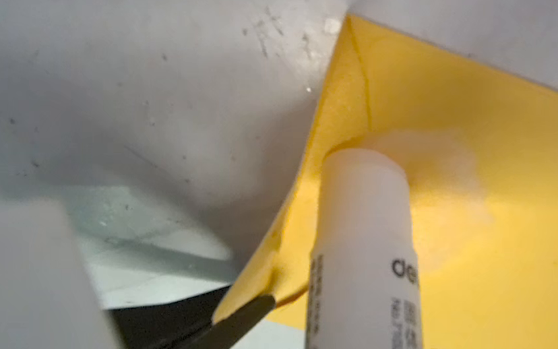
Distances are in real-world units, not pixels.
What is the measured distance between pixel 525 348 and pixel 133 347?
12.3 cm

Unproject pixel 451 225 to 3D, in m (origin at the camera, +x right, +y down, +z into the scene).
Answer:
(0.049, 0.013, 0.120)

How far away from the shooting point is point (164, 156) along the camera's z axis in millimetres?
132

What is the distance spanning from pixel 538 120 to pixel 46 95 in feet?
0.409

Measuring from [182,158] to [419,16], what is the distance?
75mm

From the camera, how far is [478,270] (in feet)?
0.421

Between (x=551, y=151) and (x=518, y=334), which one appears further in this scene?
(x=518, y=334)

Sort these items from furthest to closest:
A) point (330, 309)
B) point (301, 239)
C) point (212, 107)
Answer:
point (301, 239) > point (212, 107) > point (330, 309)

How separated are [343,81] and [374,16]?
0.054ft

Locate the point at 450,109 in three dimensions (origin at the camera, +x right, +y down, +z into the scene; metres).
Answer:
(0.040, -0.014, 0.097)

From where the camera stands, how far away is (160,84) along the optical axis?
0.116 meters

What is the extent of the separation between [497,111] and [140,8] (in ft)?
0.274

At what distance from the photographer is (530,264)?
121 millimetres

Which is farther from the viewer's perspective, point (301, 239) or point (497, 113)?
point (301, 239)

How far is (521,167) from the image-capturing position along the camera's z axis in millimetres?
102

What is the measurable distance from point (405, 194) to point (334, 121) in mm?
25

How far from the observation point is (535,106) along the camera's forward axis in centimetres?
9.0

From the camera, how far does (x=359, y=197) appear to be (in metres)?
0.102

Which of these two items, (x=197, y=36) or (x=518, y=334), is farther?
(x=518, y=334)

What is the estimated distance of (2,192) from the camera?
163mm

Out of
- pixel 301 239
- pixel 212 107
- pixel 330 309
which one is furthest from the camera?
pixel 301 239

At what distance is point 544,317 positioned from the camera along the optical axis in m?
0.134

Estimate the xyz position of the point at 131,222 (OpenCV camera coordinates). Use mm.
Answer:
(-45, 13, 156)
